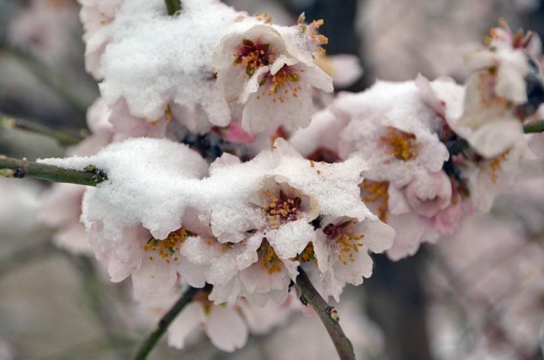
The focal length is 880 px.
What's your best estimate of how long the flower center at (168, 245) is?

about 0.017 metres

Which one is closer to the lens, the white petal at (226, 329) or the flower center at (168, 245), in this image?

the flower center

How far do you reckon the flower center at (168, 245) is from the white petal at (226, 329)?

about 0.074 metres

